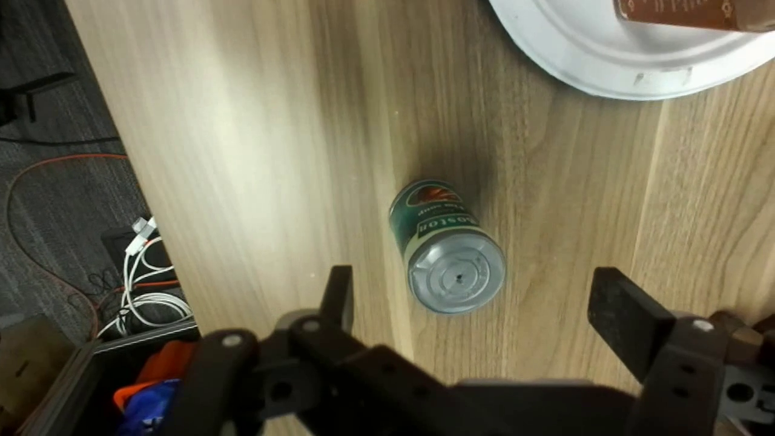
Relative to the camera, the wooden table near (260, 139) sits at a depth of 0.224 metres.
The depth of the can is 0.193 metres.
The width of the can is 0.041 metres.
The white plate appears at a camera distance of 0.212 metres.
